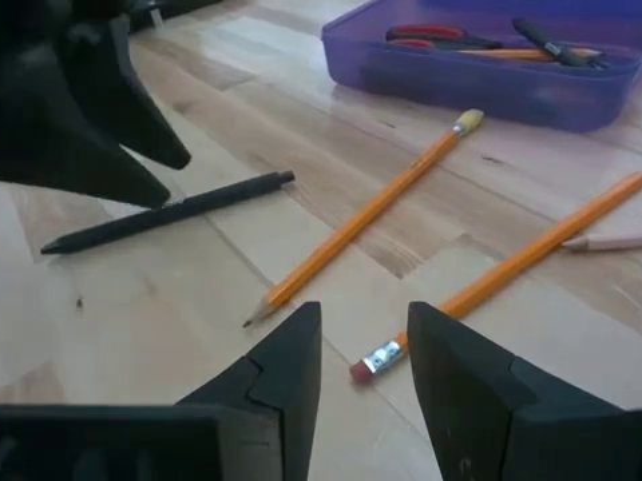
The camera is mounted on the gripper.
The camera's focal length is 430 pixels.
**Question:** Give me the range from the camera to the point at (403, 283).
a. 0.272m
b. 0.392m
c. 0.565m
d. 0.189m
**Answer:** d

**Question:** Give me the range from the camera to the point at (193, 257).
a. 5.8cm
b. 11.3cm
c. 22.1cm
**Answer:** c

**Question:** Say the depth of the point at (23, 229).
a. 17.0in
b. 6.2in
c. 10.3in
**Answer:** c

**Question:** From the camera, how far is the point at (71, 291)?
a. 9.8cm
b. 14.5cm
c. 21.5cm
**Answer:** c

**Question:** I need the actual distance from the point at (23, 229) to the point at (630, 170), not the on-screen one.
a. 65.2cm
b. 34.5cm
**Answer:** b

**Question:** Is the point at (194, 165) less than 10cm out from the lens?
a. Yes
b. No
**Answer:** b

